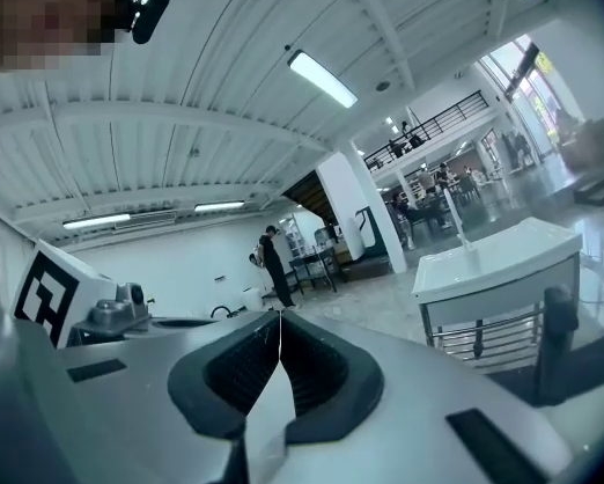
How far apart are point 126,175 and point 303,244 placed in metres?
3.983

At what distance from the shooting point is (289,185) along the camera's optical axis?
4.053 metres

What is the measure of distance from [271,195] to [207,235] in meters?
1.935

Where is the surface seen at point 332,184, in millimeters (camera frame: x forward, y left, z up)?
(3764, -697, 1258)

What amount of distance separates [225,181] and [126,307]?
3593 millimetres

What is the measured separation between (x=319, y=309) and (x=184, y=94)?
3.433m

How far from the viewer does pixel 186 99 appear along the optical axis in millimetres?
1182

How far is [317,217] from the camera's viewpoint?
501.8 centimetres

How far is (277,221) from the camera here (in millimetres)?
5145

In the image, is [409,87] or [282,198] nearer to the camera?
[409,87]

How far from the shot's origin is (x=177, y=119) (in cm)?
122.9

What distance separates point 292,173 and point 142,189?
10.071 ft

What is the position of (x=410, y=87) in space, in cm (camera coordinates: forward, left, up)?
(198.4, -180.8, 235.8)

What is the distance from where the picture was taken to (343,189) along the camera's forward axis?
386.3 cm

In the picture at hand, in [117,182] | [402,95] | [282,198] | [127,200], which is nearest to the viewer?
[117,182]

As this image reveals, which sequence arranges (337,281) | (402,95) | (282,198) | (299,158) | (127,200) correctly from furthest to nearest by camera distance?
1. (282,198)
2. (337,281)
3. (299,158)
4. (402,95)
5. (127,200)

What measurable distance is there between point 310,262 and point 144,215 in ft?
11.737

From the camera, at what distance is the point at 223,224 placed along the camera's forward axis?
4.364 m

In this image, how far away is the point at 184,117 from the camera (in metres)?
1.256

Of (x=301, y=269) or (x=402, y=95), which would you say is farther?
(x=301, y=269)

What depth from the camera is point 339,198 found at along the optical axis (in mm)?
3789

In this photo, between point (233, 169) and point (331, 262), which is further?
point (331, 262)

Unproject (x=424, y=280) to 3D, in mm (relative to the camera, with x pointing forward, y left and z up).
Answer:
(691, -526, -172)
